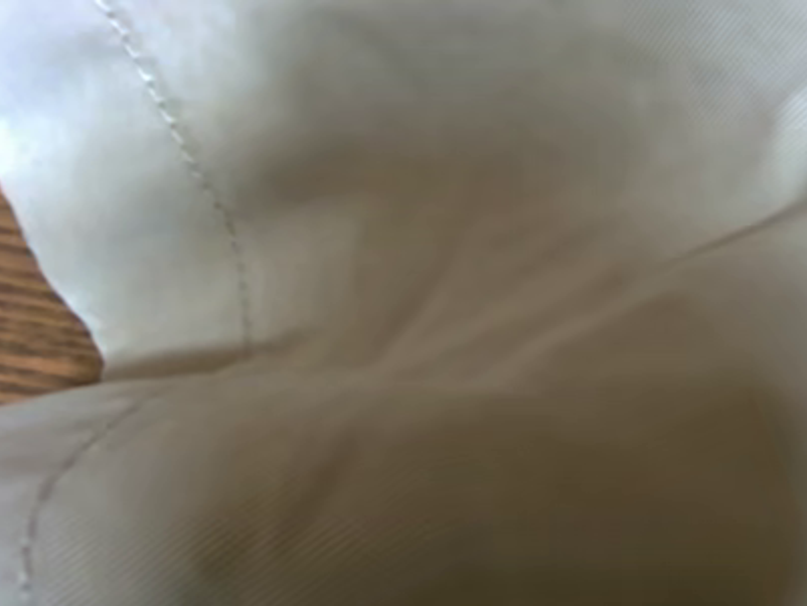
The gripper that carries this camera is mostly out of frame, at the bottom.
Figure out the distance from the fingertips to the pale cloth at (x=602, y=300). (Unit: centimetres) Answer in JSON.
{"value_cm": 4.6}
